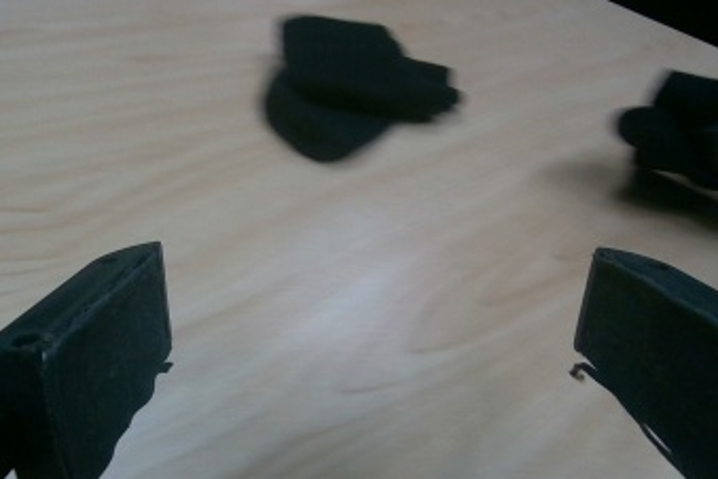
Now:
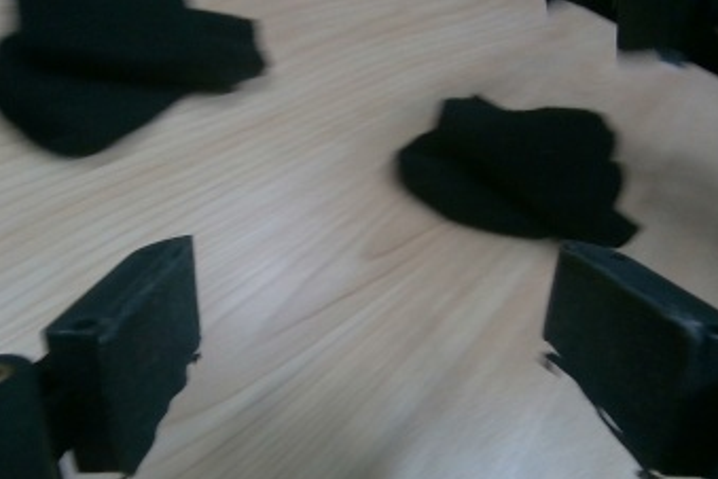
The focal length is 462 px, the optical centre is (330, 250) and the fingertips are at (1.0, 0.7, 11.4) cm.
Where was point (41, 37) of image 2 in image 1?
[300, 73]
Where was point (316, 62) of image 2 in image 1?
[497, 103]
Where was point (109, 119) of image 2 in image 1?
[348, 136]
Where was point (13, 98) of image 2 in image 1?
[284, 118]
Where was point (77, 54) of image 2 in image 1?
[325, 87]
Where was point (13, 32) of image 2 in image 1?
[281, 72]
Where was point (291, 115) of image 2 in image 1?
[481, 143]
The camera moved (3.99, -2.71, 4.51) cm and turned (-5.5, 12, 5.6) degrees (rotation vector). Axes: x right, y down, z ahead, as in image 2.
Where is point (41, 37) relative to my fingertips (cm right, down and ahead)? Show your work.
Match in image 1: (300, 73)
Lens distortion: small
Without the rotation = (300, 73) rotated by (5.5, -12, -5.6) degrees = (175, 20)
Shift in x = 175 - 41 = 134 px
Pixels from centre = 175 - 330 = -155 px
Depth = (focal length * move right - pixels from centre * move ahead) / shift = (462 * 3.99 - (-155) * 4.51) / 134 = (1843.38 - (-699.05)) / 134 = 2542.43 / 134 = 19.0 cm
Right of the camera ≈ -12.1 cm
Down from the camera ≈ -8.9 cm
From the fingertips = (right, down, depth) - fingertips = (-12.1, -8.9, 19.0) - (1.0, 0.7, 11.4) = (-13.1, -9.6, 7.6) cm
If I closed now, would that point be between the fingertips? no
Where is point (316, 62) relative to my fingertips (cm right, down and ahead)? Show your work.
Match in image 1: (497, 103)
Lens distortion: small
Without the rotation = (497, 103) rotated by (5.5, -12, -5.6) degrees = (381, 50)
Shift in x = 381 - 316 = 65 px
Pixels from centre = 381 - 330 = 51 px
Depth = (focal length * move right - pixels from centre * move ahead) / shift = (462 * 3.99 - 51 * 4.51) / 65 = (1843.38 - 230.01) / 65 = 1613.37 / 65 = 24.8 cm
Right of the camera = (x - centre x) * depth / focal length = (316 - 330) * 24.8 / 462 = -0.8 cm
Down from the camera = (y - centre y) * depth / focal length = (62 - 250) * 24.8 / 462 = -10.1 cm
From the fingertips = (right, down, depth) - fingertips = (-0.8, -10.1, 24.8) - (1.0, 0.7, 11.4) = (-1.8, -10.8, 13.4) cm
If I closed now, would that point be between the fingertips? no
